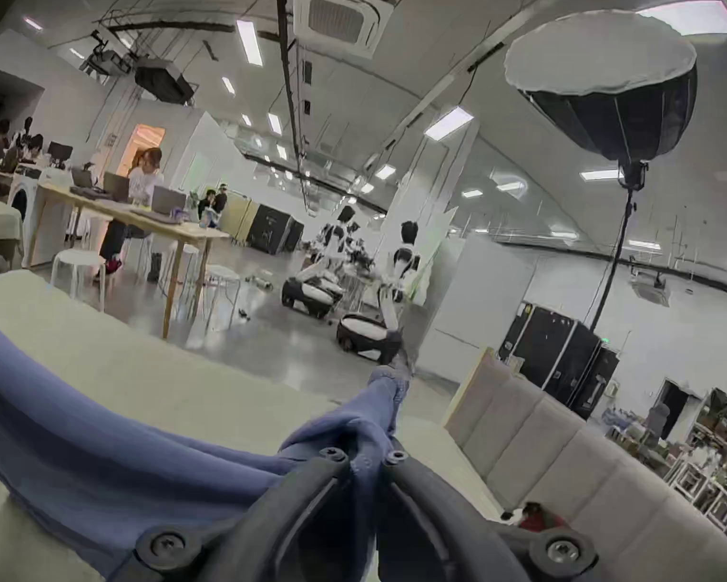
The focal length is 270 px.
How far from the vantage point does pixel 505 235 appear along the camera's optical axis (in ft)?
27.474

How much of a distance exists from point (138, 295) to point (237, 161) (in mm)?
6545

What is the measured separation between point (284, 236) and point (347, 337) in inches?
218.15

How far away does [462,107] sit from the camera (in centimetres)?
302.0

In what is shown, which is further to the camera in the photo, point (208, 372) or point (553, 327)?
point (553, 327)

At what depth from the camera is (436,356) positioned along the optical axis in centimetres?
300.6

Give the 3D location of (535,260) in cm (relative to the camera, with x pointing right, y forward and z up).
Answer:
(517.7, 714.5, 103.2)

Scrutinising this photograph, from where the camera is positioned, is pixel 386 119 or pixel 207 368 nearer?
pixel 207 368

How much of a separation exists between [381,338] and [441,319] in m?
0.730

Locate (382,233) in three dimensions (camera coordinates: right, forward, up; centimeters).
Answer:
(39.6, 581.7, 126.2)

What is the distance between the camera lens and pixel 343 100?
636.0cm

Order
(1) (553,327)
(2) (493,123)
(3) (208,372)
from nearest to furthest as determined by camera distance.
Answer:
(3) (208,372) → (1) (553,327) → (2) (493,123)

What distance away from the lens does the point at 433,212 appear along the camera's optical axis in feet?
18.884

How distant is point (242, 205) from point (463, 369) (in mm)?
6993

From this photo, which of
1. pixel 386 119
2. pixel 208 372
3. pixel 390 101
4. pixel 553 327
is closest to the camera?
pixel 208 372

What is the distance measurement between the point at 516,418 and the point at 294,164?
868.6 centimetres

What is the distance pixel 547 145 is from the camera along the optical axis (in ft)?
14.715

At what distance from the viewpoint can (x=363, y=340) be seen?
2759 millimetres

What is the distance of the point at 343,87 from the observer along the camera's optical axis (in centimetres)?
580.1

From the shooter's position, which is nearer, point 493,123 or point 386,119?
point 493,123

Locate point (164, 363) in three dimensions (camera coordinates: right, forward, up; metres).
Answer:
(-0.588, 0.642, -0.195)

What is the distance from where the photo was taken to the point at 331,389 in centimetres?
194.3

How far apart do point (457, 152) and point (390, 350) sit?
5.031m
